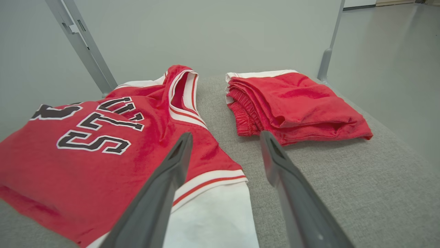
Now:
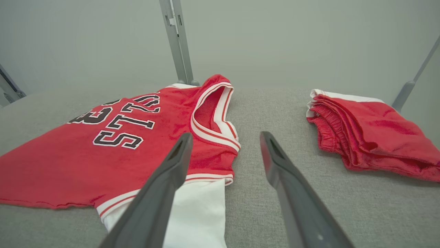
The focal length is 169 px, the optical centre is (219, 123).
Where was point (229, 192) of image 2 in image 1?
hidden
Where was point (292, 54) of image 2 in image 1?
[217, 43]
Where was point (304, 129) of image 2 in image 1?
[225, 117]
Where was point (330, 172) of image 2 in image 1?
[252, 157]
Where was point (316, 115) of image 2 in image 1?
[234, 99]
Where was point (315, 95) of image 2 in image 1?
[229, 79]
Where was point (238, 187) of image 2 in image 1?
hidden
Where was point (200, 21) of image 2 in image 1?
[107, 23]
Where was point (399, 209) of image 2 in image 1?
[324, 177]
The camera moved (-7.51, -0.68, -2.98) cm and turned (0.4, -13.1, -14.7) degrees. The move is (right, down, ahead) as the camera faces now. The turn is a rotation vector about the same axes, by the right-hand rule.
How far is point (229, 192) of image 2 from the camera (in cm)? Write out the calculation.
Same point in image 1: hidden, so can't triangulate
Depth ≈ 20.8 cm
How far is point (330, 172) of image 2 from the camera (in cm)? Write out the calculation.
Same point in image 1: (252, 157)
Lens distortion: small
Without the rotation = (252, 157) rotated by (-0.4, 13.1, 14.7) degrees = (283, 174)
Disparity in x = 283 - 330 = -47 px
Pixels from centre = 283 - 219 = 64 px
Depth = (focal length · move right - pixels from centre · move ahead) / disparity = (169 · (-7.51) - 64 · (-2.98)) / (-47) = (-1269.19 - (-190.72)) / (-47) = -1078.47 / (-47) = 22.9 cm
